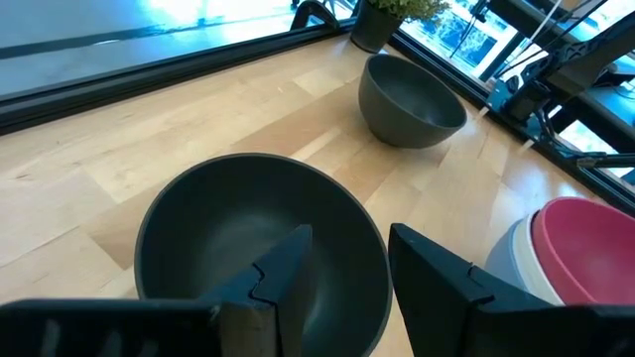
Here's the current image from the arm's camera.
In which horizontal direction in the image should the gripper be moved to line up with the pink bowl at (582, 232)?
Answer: right
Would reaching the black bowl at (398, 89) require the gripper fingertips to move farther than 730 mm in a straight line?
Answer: no
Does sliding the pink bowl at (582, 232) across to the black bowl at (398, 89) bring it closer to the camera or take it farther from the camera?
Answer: farther
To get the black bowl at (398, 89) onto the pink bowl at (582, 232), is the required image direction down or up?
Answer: down
